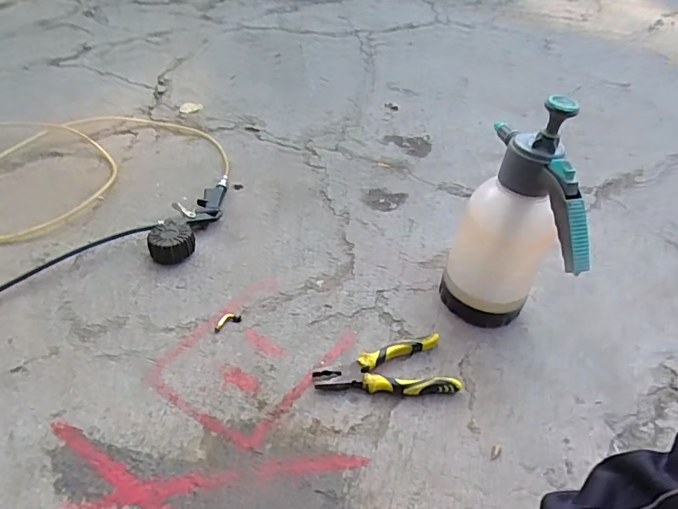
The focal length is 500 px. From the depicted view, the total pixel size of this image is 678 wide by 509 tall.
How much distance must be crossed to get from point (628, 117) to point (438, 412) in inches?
45.53

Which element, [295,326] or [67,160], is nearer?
[295,326]

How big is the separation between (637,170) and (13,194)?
1.331 m

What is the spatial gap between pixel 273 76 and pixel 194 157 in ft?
1.536

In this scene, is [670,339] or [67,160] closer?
[670,339]

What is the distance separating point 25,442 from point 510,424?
0.580 m

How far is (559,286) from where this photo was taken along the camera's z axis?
0.839m

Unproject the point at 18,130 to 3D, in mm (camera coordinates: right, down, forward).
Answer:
(-665, -258, 1047)

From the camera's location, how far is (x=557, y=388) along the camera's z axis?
0.688m

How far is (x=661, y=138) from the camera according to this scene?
130.2cm

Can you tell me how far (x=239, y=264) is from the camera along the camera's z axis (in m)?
0.822

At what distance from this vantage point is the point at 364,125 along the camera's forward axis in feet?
4.083

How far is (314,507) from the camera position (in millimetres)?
543

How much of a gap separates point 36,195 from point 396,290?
0.697 metres

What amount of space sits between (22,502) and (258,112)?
0.934m

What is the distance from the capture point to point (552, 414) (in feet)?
2.152

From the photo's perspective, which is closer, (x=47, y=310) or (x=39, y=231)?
(x=47, y=310)

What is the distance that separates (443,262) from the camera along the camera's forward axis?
2.857 feet

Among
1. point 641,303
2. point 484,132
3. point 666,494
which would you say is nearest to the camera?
point 666,494

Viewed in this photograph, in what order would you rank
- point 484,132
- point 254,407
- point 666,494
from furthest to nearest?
point 484,132 > point 254,407 > point 666,494

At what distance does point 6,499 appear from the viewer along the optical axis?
527mm

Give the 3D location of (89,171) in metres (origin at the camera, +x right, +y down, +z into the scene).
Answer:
(-0.496, -0.164, 1.000)

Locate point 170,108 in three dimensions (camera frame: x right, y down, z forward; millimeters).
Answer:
(-412, -356, 1230)
